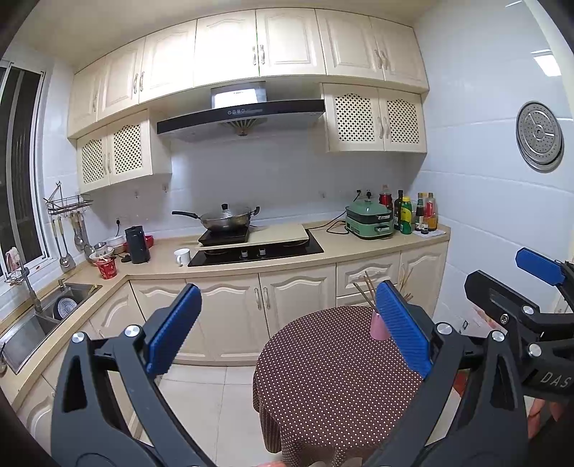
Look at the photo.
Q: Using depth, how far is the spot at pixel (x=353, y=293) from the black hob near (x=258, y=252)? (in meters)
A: 0.586
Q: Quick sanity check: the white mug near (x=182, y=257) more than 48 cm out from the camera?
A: yep
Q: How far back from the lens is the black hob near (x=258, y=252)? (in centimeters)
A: 122.0
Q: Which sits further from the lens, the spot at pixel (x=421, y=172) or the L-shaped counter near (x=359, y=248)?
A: spot at pixel (x=421, y=172)
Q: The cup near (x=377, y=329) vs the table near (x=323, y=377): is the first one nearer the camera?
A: nope
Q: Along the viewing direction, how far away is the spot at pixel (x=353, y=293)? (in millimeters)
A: 1171
